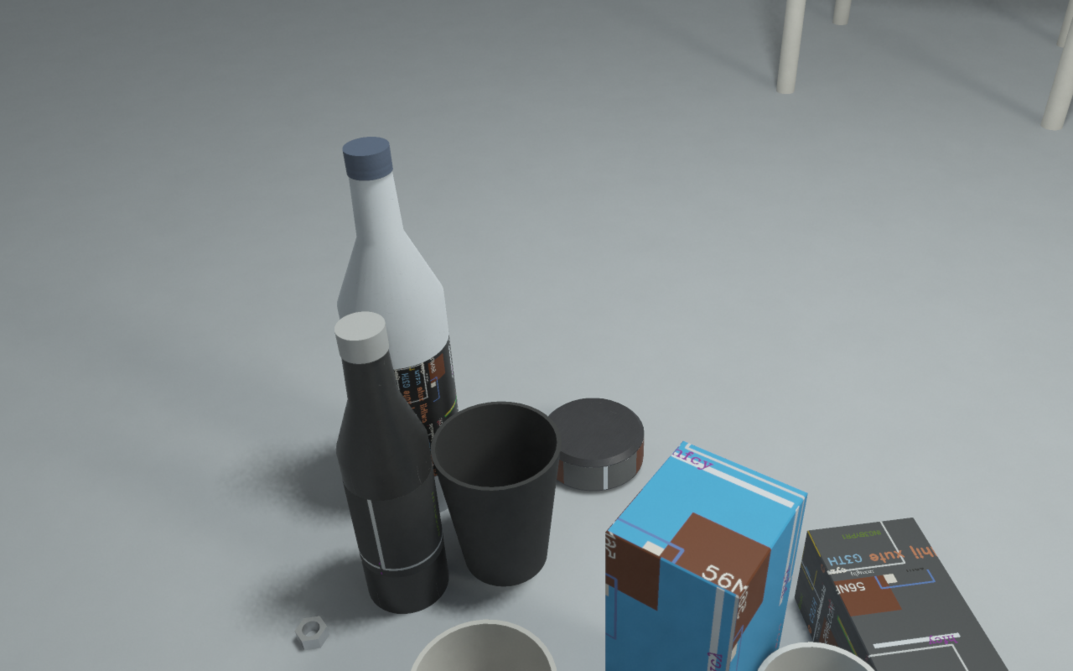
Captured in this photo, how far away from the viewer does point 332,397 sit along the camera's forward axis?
0.85m

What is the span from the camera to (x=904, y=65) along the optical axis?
150.0 cm

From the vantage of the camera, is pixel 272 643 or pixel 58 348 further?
pixel 58 348

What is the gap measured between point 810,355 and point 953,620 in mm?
365

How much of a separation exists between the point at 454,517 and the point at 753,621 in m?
0.25

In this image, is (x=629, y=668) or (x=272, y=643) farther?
(x=272, y=643)

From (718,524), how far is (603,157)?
885 millimetres

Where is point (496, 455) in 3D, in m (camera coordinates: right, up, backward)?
(-0.030, -0.090, -0.675)

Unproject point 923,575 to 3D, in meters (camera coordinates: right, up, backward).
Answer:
(0.243, -0.151, -0.564)

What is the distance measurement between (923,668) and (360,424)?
358 millimetres

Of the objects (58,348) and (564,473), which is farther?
(58,348)

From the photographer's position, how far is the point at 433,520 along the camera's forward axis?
24.18 inches

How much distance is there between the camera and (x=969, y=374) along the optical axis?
32.84 inches

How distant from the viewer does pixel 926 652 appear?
0.52 meters

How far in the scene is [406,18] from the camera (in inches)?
72.61

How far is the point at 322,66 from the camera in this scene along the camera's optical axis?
1620 millimetres

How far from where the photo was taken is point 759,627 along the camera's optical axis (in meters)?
0.46

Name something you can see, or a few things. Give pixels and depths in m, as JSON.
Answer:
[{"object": "nut", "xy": [310, 626], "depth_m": 0.632}, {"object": "can", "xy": [598, 444], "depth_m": 0.728}]
